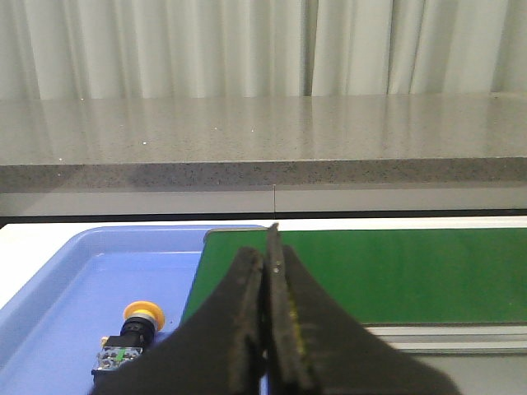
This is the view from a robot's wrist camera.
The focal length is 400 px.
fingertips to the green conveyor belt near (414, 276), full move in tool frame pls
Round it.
Move the gripper 0.13 m right, 0.13 m down and 0.20 m forward.

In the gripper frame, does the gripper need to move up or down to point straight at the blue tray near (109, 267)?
In the gripper's own frame, pointing straight at the blue tray near (109, 267) requires the gripper to move down.

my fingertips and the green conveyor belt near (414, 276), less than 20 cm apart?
No

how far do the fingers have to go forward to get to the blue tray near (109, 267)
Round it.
About 0.32 m, forward only.

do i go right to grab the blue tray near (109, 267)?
No

